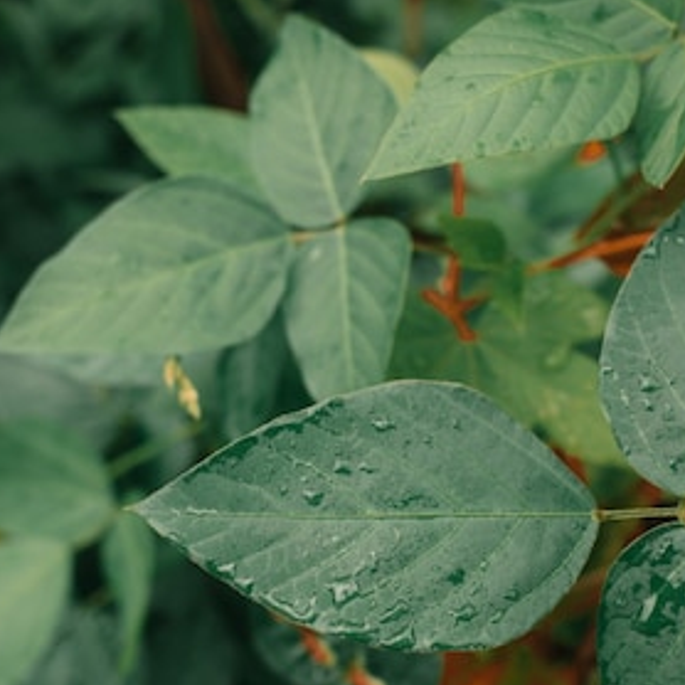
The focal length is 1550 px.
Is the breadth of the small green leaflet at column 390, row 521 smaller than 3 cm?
no
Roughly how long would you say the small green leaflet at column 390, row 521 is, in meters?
0.070 m
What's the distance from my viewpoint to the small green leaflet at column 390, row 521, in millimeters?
240 mm
